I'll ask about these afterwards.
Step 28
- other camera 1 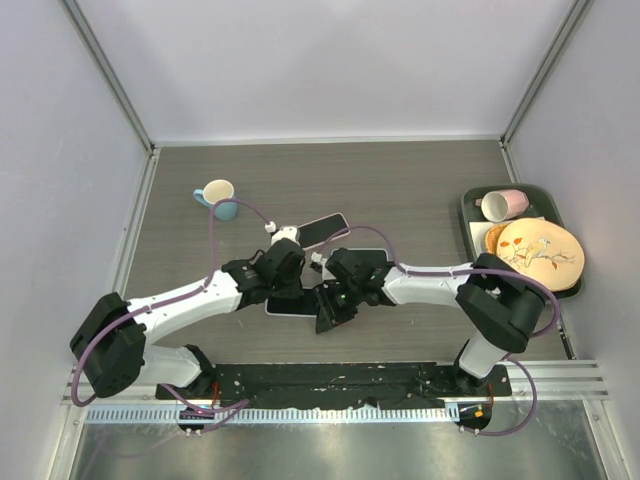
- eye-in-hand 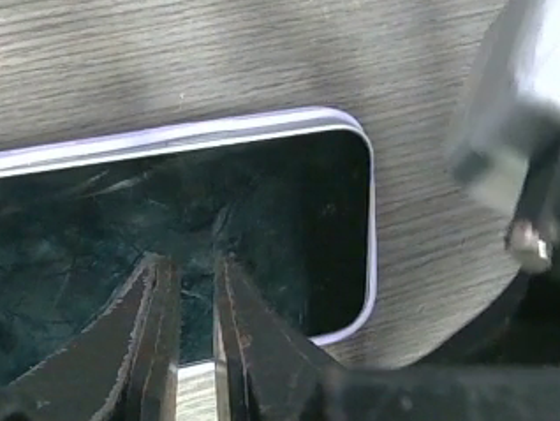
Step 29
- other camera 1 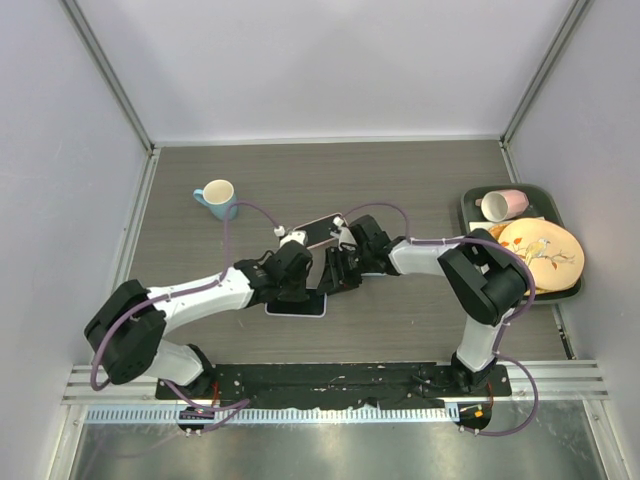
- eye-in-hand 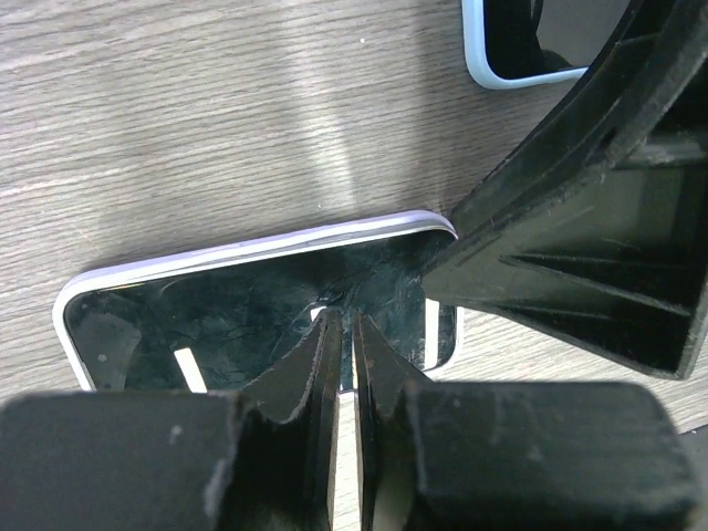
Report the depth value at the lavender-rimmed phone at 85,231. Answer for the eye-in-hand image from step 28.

19 centimeters.

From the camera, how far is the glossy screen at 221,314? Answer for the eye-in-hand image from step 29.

16 centimeters.

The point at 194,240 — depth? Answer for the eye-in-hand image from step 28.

20 centimeters.

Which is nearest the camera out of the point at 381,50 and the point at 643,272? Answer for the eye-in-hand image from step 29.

The point at 643,272.

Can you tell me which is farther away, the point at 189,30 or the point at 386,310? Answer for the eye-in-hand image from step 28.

The point at 386,310.

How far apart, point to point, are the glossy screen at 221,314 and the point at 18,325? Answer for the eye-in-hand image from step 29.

7 centimeters.

